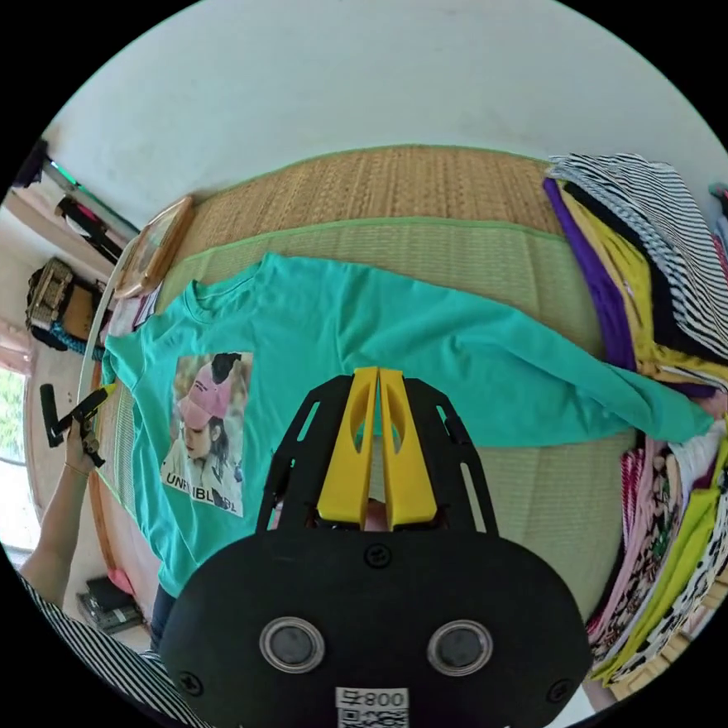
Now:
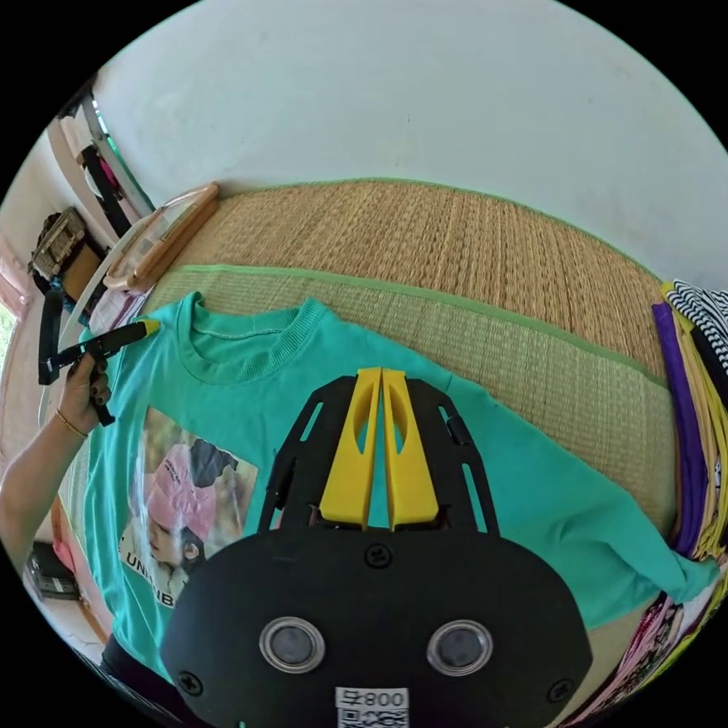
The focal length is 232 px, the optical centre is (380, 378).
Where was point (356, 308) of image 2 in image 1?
[300, 245]
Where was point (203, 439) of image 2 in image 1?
[219, 353]
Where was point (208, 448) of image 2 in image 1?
[222, 357]
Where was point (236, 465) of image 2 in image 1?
[240, 357]
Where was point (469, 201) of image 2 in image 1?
[374, 155]
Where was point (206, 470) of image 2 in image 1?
[223, 370]
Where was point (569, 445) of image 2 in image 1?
[450, 288]
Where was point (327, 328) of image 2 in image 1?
[278, 263]
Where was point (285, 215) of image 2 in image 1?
[248, 204]
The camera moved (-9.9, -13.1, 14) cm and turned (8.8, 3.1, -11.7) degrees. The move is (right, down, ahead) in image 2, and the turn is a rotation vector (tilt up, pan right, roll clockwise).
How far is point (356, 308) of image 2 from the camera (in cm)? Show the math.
Same point in image 1: (300, 245)
Lens distortion: too large to triangulate
Depth ≈ 27.6 cm
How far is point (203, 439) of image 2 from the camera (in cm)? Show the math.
Same point in image 1: (219, 353)
Lens distortion: too large to triangulate
Depth ≈ 23.3 cm
